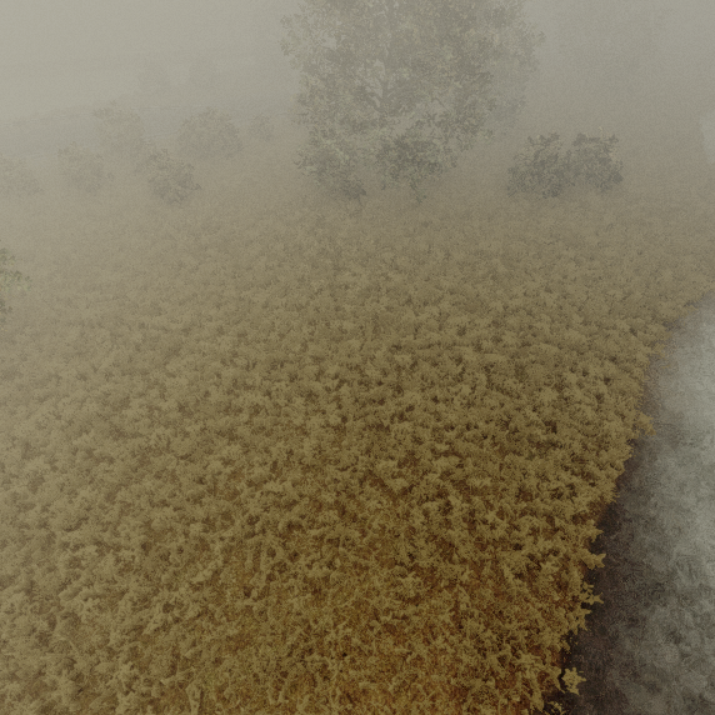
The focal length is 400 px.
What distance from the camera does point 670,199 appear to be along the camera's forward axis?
24619mm

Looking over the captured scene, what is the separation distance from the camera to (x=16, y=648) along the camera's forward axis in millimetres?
8730

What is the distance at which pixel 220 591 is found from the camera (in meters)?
9.97

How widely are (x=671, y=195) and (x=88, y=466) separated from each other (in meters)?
33.1

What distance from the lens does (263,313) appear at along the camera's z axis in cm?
1705

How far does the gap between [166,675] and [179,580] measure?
74.4 inches

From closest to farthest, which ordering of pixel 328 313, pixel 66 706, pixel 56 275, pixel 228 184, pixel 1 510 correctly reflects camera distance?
1. pixel 66 706
2. pixel 1 510
3. pixel 328 313
4. pixel 56 275
5. pixel 228 184

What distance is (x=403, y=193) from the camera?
2514cm

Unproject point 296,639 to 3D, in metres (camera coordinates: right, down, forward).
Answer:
(-1.37, 6.43, 9.25)

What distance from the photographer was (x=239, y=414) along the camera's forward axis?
542 inches

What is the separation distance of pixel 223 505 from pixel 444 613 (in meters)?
6.40

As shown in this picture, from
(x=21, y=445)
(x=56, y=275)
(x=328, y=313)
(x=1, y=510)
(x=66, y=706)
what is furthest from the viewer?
(x=56, y=275)

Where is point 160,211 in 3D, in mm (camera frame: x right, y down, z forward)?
(-11712, -8692, 24045)

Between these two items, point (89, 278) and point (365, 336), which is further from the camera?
point (89, 278)

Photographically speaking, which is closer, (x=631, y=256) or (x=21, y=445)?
(x=21, y=445)

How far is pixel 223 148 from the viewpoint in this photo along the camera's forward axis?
98.8 ft

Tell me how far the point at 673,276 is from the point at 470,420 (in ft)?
47.3

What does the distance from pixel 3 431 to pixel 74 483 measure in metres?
3.98

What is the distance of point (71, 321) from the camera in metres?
16.9

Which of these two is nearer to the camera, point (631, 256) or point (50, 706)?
point (50, 706)

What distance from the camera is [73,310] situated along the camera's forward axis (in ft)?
56.6
